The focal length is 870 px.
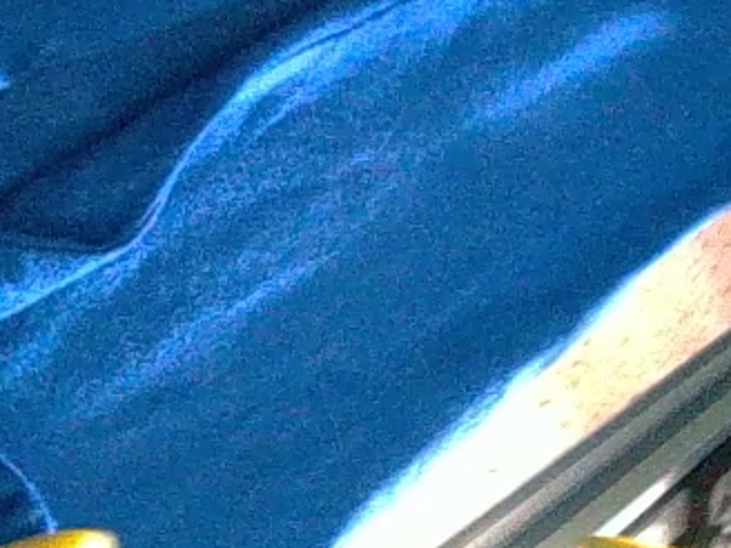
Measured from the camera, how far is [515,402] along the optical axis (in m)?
0.256

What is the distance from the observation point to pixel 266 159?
175mm

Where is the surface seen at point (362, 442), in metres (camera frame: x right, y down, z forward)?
(-0.001, 0.041, 0.214)

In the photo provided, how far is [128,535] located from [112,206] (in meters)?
0.070

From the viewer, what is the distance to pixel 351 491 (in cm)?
21.6

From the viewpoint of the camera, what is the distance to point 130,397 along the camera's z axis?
168 millimetres

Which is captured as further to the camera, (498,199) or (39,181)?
(498,199)

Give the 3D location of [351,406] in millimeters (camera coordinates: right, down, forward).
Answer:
(-4, 32, 208)

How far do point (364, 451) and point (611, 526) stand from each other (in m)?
0.141

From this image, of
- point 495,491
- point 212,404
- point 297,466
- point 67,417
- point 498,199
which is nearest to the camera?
point 67,417

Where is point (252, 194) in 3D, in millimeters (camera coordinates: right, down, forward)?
(-23, -16, 175)

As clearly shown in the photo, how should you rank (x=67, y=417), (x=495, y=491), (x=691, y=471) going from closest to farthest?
(x=67, y=417)
(x=495, y=491)
(x=691, y=471)

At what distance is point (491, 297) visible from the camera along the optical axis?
23.1 centimetres

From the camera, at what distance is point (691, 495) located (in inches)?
13.85

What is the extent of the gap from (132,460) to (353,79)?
3.57 inches

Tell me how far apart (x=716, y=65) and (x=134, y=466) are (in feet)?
0.693

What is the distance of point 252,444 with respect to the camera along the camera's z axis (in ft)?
0.629

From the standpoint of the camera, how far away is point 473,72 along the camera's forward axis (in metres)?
0.205

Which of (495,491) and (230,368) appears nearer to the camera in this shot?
(230,368)

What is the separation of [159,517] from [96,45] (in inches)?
3.81

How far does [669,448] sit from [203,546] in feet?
0.668

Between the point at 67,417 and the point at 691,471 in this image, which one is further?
the point at 691,471

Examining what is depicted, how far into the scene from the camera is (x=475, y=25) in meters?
0.202
